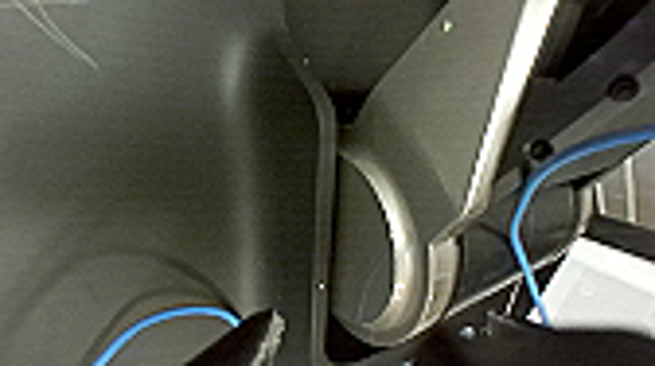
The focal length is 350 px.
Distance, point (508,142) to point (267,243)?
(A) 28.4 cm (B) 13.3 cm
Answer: B
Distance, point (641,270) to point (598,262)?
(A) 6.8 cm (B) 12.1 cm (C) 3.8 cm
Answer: A
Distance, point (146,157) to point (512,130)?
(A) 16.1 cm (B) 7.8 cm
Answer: A
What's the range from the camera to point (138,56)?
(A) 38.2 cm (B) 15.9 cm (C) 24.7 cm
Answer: B
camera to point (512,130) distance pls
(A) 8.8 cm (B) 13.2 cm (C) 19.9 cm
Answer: B
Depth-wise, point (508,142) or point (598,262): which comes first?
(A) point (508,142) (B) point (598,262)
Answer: A
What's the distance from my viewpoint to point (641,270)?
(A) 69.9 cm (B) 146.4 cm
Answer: A
